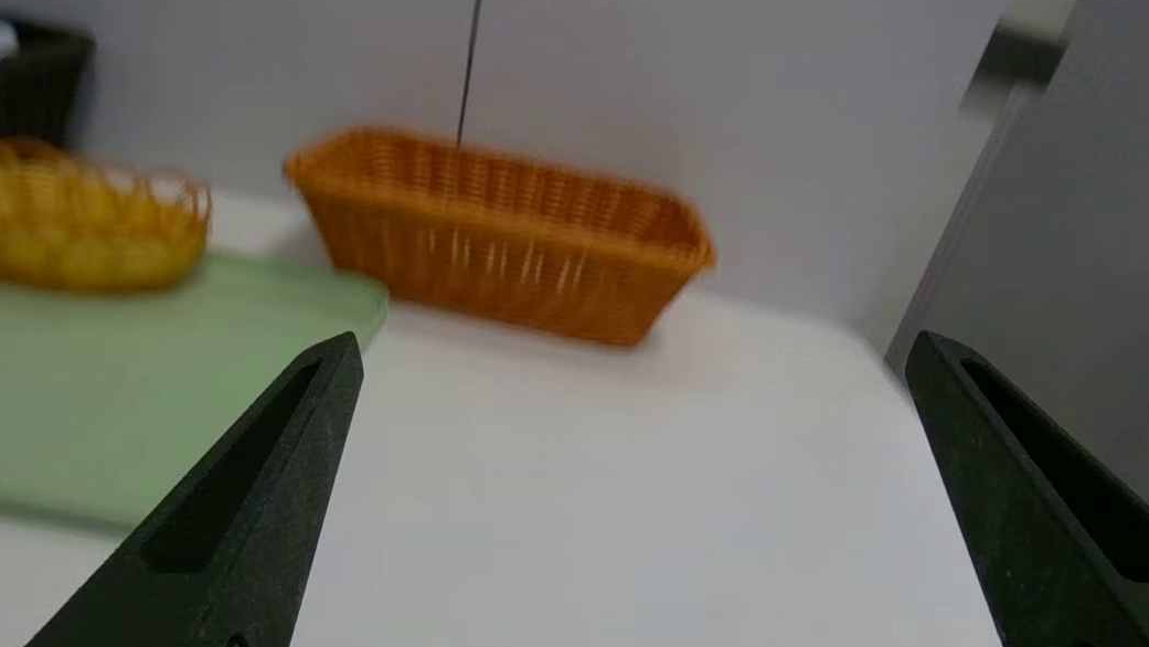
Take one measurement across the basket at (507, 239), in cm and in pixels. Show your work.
Actual size: about 24.9 cm
Opposite edges: (299, 190), (687, 279)
Apparent size = sqrt((687 - 299)^2 + (279 - 190)^2) = 398 px
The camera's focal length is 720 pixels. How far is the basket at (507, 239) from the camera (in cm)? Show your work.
Depth = focal length * actual size / apparent size = 720 * 24.9 / 398 = 45.0 cm
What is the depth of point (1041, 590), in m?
0.081
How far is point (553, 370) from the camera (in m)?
0.472
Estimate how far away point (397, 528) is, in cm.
31.1
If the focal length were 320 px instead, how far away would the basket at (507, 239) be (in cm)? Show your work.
Depth = focal length * actual size / apparent size = 320 * 24.9 / 398 = 20.0 cm
